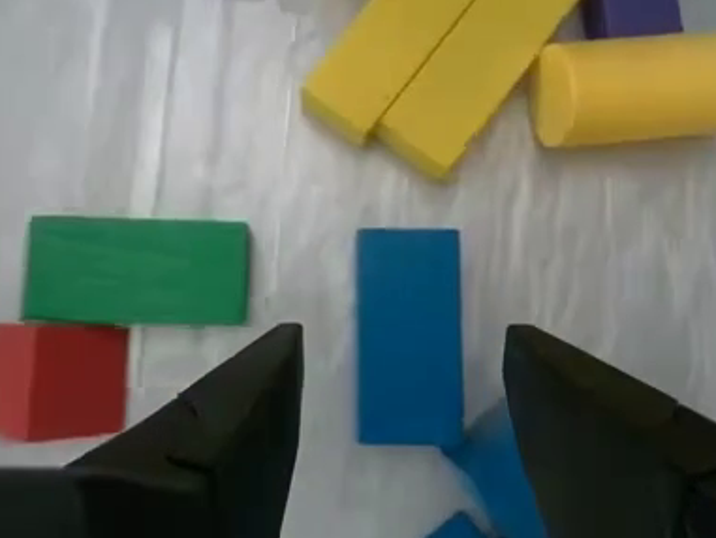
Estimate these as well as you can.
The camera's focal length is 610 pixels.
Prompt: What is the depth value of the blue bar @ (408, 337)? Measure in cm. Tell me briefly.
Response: About 17.0cm.

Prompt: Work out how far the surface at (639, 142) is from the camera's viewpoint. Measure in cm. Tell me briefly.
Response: Its depth is about 19.8cm.

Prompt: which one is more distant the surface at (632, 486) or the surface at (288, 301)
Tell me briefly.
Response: The surface at (288, 301), by depth.

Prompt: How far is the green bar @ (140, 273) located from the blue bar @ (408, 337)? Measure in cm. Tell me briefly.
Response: My estimate is 7.6cm.

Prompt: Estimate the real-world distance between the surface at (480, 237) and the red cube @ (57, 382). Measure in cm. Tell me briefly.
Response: Around 12.8cm.

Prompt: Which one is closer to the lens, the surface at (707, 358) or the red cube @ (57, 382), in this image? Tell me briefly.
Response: Should be the red cube @ (57, 382).

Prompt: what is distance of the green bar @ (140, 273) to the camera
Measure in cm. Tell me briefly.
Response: Looks like 16.4cm.

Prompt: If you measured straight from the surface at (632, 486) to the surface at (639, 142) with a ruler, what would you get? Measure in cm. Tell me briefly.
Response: I'd say 15.7cm.

